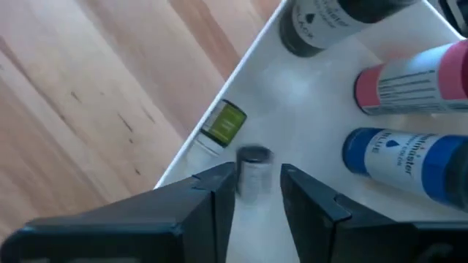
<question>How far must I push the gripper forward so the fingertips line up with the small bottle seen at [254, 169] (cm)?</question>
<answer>2.8 cm</answer>
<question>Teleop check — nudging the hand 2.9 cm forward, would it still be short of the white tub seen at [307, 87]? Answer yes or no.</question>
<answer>Yes</answer>
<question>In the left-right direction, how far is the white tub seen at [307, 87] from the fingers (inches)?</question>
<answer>1.4 in to the right</answer>
